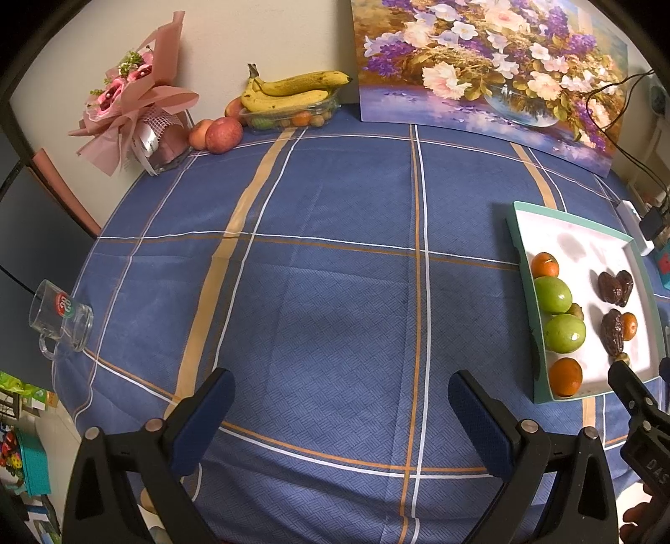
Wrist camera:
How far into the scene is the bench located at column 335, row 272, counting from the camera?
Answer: That's 10.2 in.
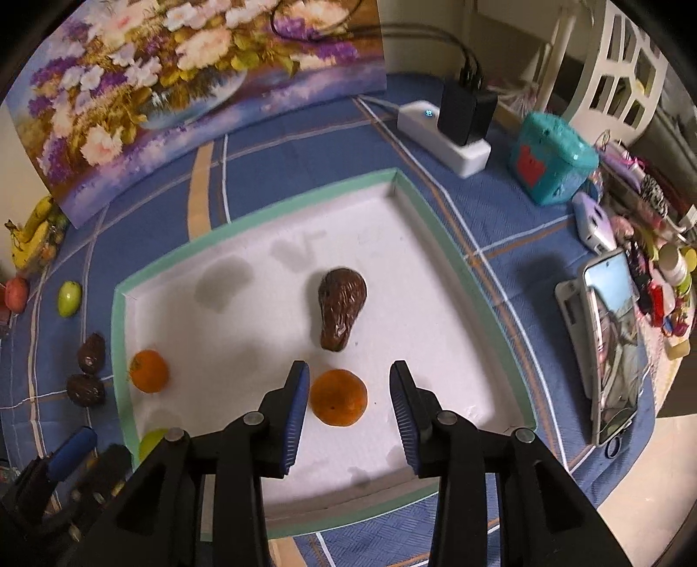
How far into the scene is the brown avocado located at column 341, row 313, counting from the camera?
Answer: That's 6.6 in.
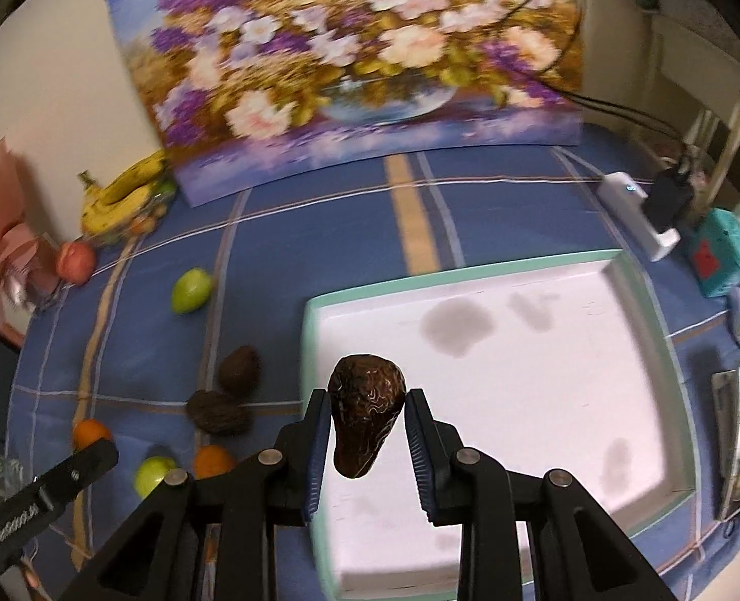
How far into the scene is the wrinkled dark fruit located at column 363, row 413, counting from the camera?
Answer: That's 4.4 in.
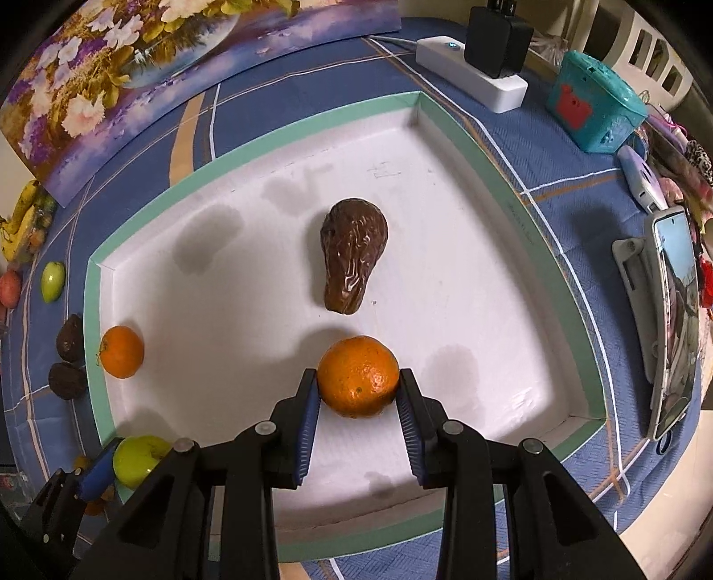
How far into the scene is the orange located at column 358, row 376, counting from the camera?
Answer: That's 4.1 in.
